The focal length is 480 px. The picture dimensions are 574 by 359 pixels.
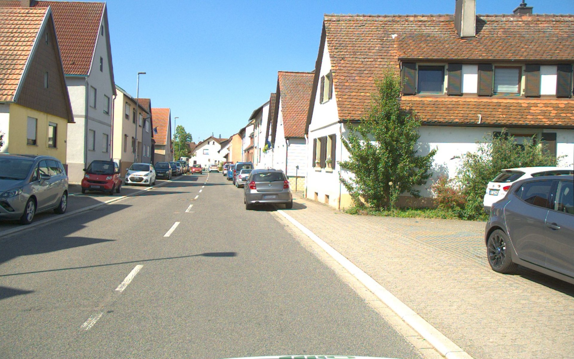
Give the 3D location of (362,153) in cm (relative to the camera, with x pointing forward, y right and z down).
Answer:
(1661, 243, -74)

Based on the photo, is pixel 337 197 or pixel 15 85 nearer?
pixel 337 197

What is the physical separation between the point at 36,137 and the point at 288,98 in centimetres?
1583

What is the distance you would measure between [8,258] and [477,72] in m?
16.0

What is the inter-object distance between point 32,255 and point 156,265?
7.99 feet

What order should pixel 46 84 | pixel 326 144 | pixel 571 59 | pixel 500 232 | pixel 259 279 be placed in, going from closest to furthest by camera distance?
pixel 259 279, pixel 500 232, pixel 571 59, pixel 326 144, pixel 46 84

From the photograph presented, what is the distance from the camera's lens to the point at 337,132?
18.9 m

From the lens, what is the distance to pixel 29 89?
71.1ft

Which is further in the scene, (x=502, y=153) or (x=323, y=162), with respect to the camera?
(x=323, y=162)

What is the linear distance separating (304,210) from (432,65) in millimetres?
7265

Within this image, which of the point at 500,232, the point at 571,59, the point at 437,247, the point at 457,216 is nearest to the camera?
the point at 500,232

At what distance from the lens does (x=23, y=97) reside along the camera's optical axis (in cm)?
2120

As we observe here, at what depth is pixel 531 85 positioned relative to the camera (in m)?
17.6

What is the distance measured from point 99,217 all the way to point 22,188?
281cm

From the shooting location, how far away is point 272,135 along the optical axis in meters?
37.8

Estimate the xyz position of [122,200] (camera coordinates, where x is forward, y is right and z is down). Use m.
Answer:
(20.55, -7.22, 0.96)

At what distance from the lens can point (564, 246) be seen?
19.1 ft

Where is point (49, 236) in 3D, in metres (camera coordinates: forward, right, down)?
(10.17, -5.10, 1.20)

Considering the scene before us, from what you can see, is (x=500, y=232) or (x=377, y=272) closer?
(x=377, y=272)

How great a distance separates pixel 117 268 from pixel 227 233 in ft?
12.7

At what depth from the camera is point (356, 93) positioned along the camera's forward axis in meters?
18.2

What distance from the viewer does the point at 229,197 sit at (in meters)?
22.9

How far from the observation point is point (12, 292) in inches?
225
